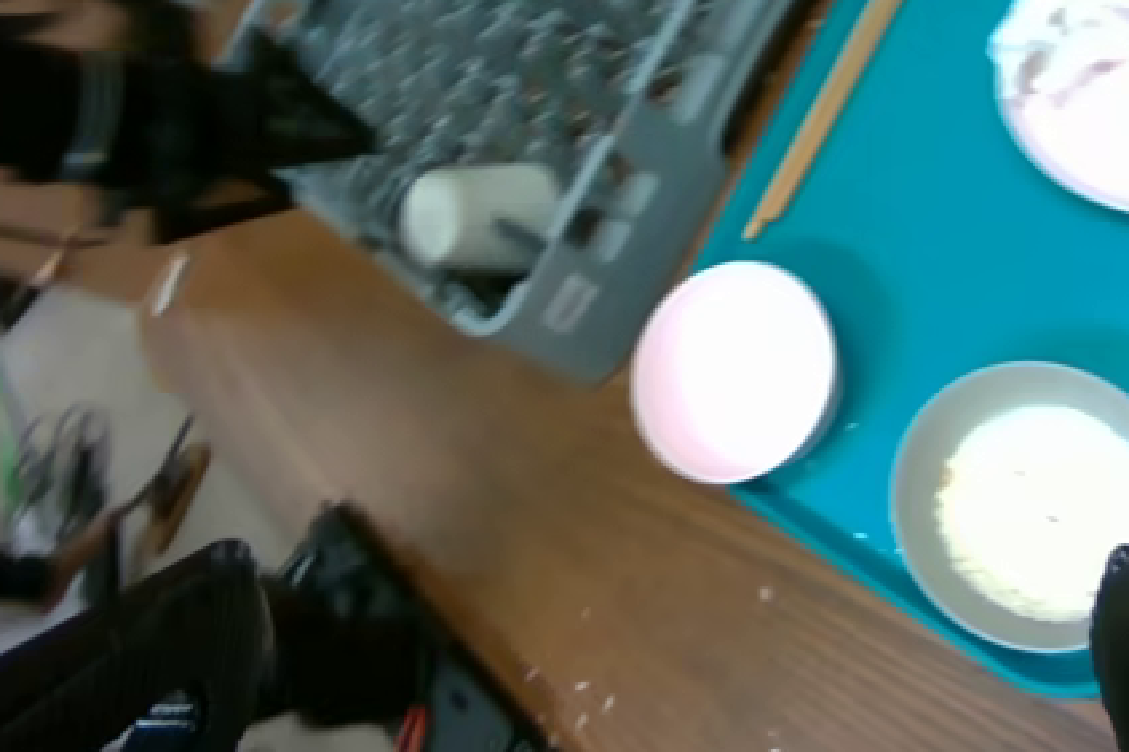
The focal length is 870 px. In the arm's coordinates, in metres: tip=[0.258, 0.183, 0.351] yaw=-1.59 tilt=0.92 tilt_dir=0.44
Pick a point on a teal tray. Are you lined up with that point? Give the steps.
Teal tray: at (969, 271)
Going straight down, the gripper lands at: (1077, 603)
Offset right in the image ~ -0.030 m
Offset up in the image ~ 0.165 m
Image right, in the arm's axes = (cos(yaw), sin(yaw)) = (cos(-1.59), sin(-1.59)) = (-0.019, -1.000)
Image up, in the arm's axes = (-sin(yaw), cos(yaw)) = (1.000, -0.019)
Move = offset right * image right + offset up * image up = -0.030 * (-0.019, -1.000) + 0.165 * (1.000, -0.019) = (0.166, 0.027) m
Goal = tip + move = (0.258, 0.183) + (0.166, 0.027) = (0.424, 0.210) m
Length of the move = sqrt(0.166**2 + 0.027**2) = 0.168 m
Lined up (within 0.02 m)? 0.168 >= 0.02, so no
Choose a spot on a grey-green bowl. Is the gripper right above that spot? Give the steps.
Grey-green bowl: at (1017, 384)
Going straight down, the gripper lands at: (1077, 603)
Offset right in the image ~ -0.009 m
Offset up in the image ~ 0.095 m
Image right, in the arm's axes = (cos(yaw), sin(yaw)) = (cos(-1.59), sin(-1.59)) = (-0.019, -1.000)
Image up, in the arm's axes = (-sin(yaw), cos(yaw)) = (1.000, -0.019)
Move = offset right * image right + offset up * image up = -0.009 * (-0.019, -1.000) + 0.095 * (1.000, -0.019) = (0.095, 0.007) m
Goal = tip + move = (0.258, 0.183) + (0.095, 0.007) = (0.353, 0.190) m
Length of the move = sqrt(0.095**2 + 0.007**2) = 0.095 m
Lined up (within 0.02 m)? 0.095 >= 0.02, so no
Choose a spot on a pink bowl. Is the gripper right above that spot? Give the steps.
Pink bowl: at (731, 378)
Going straight down, the gripper lands at: (1077, 603)
Offset right in the image ~ -0.164 m
Offset up in the image ~ 0.119 m
Image right, in the arm's axes = (cos(yaw), sin(yaw)) = (cos(-1.59), sin(-1.59)) = (-0.019, -1.000)
Image up, in the arm's axes = (-sin(yaw), cos(yaw)) = (1.000, -0.019)
Move = offset right * image right + offset up * image up = -0.164 * (-0.019, -1.000) + 0.119 * (1.000, -0.019) = (0.122, 0.162) m
Goal = tip + move = (0.258, 0.183) + (0.122, 0.162) = (0.380, 0.345) m
Length of the move = sqrt(0.122**2 + 0.162**2) = 0.203 m
Lined up (within 0.02 m)? 0.203 >= 0.02, so no
